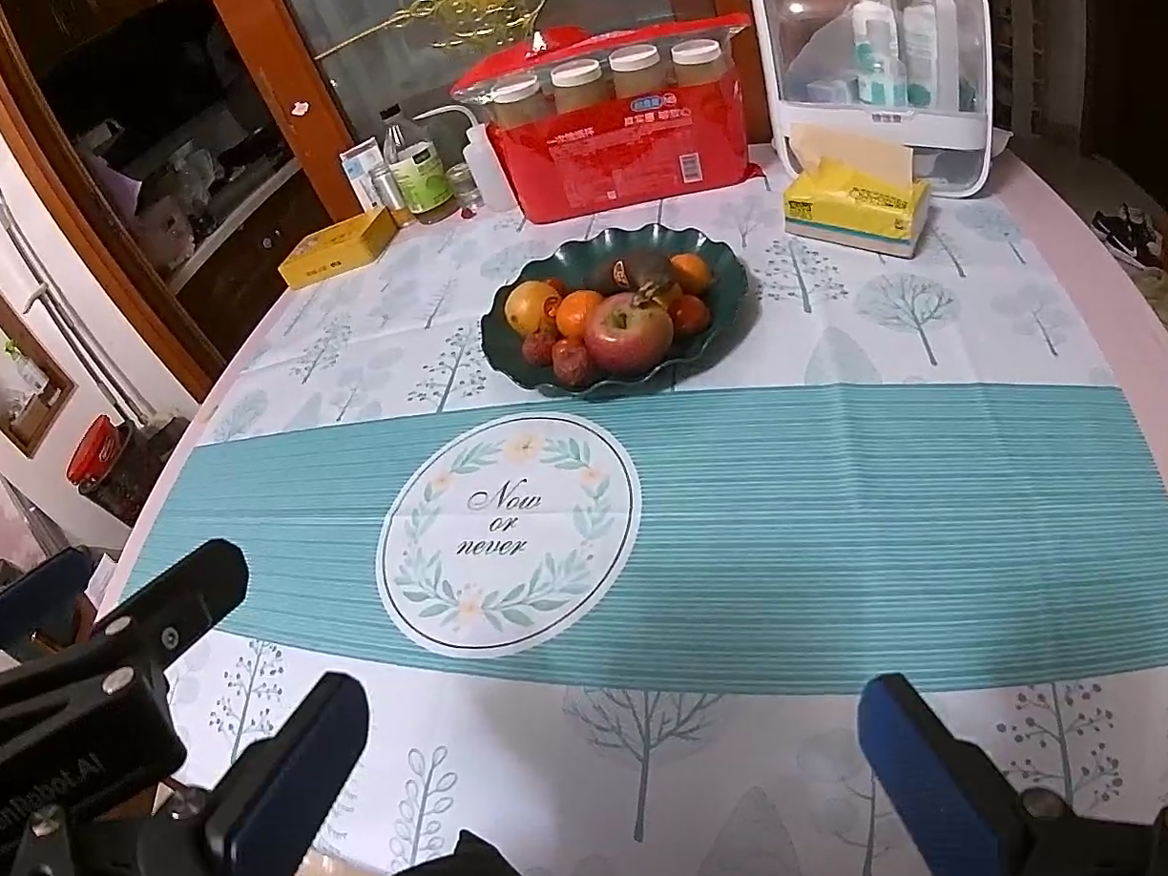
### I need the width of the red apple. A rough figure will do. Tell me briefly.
Close to 67 mm.

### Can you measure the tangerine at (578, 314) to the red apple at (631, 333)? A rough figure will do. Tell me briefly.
I'd say 78 mm.

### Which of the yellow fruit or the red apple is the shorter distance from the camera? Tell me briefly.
Should be the red apple.

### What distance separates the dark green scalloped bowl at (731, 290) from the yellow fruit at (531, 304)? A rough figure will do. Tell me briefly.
Straight line: 173 mm.

